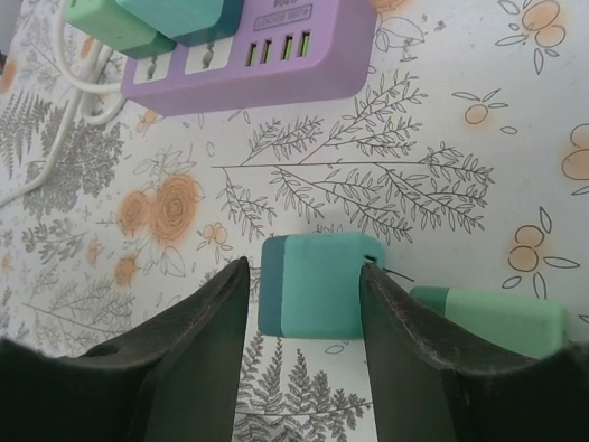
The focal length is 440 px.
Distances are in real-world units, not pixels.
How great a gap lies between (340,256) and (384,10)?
0.122 meters

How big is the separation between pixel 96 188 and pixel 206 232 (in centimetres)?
13.2

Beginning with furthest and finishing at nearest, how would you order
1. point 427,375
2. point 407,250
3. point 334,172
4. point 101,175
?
point 101,175, point 334,172, point 407,250, point 427,375

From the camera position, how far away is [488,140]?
16.4cm

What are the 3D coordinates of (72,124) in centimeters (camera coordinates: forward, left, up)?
(37.7, 18.9, 8.2)

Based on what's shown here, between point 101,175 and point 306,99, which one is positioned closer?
point 306,99

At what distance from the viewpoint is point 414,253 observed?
17.3 cm

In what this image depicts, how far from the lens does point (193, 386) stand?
0.078 m

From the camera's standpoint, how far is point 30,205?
0.395 m

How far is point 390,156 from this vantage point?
18.8 cm

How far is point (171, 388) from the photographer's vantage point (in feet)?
0.217

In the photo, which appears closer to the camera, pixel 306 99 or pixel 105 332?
pixel 306 99

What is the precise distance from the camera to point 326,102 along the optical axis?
21.5 centimetres

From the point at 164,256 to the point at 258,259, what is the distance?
7.5 cm

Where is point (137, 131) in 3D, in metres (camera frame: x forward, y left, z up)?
(0.313, 0.111, 0.063)

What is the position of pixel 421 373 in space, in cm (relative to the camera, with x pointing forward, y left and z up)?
(6.7, -2.0, -2.4)

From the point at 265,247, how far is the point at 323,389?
2.56 inches

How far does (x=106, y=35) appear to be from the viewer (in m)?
0.240

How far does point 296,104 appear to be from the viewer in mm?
226

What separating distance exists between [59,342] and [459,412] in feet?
1.099

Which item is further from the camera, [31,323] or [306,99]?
[31,323]

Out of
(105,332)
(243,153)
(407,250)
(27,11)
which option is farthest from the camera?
(27,11)

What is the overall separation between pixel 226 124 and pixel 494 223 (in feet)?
0.525
